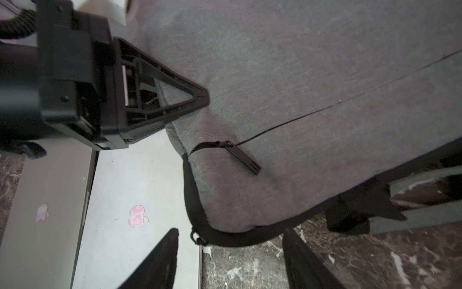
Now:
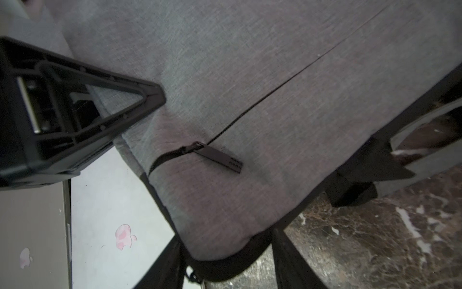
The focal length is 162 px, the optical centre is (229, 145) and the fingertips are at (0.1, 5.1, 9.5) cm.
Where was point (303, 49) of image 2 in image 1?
[328, 92]
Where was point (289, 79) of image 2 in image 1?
[312, 112]
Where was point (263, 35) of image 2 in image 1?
[298, 74]
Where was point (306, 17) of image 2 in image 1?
[336, 67]
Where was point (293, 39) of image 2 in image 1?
[322, 82]
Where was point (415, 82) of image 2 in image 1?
[420, 141]
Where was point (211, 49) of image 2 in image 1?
[254, 75]
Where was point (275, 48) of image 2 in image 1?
[305, 86]
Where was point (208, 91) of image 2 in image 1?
[245, 105]
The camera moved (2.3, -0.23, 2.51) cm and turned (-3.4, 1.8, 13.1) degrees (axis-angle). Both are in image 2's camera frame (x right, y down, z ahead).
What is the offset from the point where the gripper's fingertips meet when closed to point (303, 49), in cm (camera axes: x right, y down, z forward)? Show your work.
In image 1: (328, 92)
Lens distortion: small, but non-square pixels can throw off triangulation
Depth ≈ 12.3 cm
Right of the camera ≈ 5.6 cm
Down from the camera ≈ -6.8 cm
From the fingertips = (right, down, depth) - fingertips = (5.6, -6.8, 12.3) - (0.1, 5.1, 9.5) = (5.5, -11.9, 2.8) cm
Would the fingertips close on that exact spot? no
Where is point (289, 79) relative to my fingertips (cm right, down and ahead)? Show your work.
In image 1: (312, 112)
Lens distortion: small, but non-square pixels can throw off triangulation
Depth ≈ 11.9 cm
Right of the camera ≈ 4.4 cm
Down from the camera ≈ -4.5 cm
From the fingertips = (right, down, depth) - fingertips = (4.4, -4.5, 11.9) - (0.1, 5.1, 9.5) = (4.3, -9.6, 2.4) cm
Would the fingertips close on that exact spot? no
